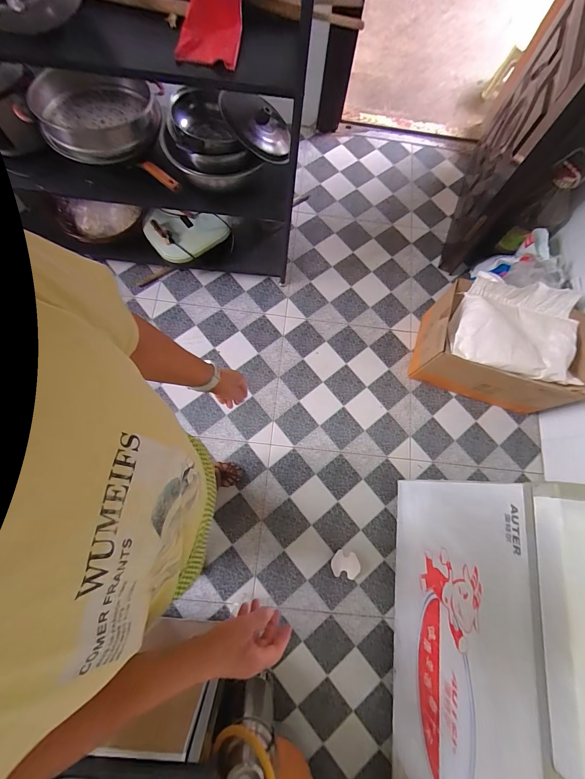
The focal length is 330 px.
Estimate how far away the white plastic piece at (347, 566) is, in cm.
129.9
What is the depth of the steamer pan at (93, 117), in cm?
106.3
